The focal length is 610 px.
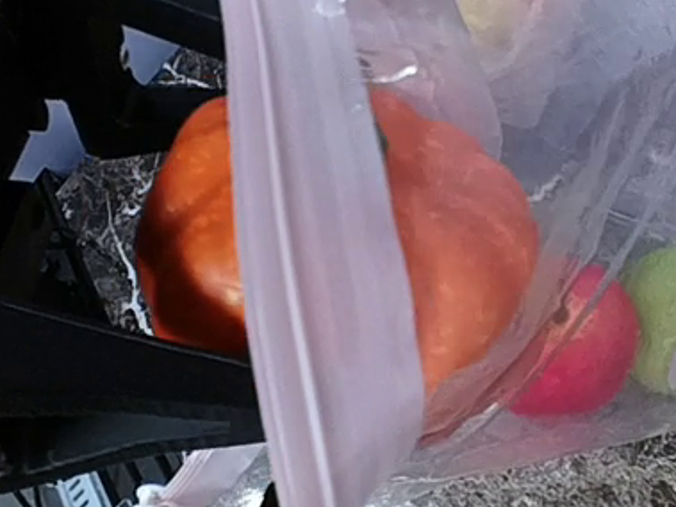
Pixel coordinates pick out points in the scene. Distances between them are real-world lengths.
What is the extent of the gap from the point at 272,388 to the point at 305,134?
39mm

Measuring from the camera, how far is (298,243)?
0.09 metres

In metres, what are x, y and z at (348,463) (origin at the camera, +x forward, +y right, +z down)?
(0.082, 0.002, 0.029)

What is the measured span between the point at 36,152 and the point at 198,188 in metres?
0.61

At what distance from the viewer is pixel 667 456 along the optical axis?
277 millimetres

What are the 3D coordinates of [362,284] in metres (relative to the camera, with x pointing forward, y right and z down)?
(0.091, 0.004, 0.005)

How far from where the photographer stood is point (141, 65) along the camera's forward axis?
2.059ft

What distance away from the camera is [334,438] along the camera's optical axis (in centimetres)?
8.2

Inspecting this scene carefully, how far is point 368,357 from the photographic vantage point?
88mm

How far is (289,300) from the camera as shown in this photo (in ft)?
0.28

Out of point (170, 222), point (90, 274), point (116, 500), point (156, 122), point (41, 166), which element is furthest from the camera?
point (41, 166)

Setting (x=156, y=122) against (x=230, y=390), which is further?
(x=156, y=122)

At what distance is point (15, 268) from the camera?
0.13m

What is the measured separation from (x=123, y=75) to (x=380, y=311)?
0.09 m

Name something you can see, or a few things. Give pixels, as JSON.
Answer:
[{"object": "red fruit", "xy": [580, 349]}, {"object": "pepper", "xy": [459, 238]}]

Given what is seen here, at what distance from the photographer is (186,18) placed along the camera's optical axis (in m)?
0.11

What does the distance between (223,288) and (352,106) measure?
3.8 cm

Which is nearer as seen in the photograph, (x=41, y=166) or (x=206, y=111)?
(x=206, y=111)
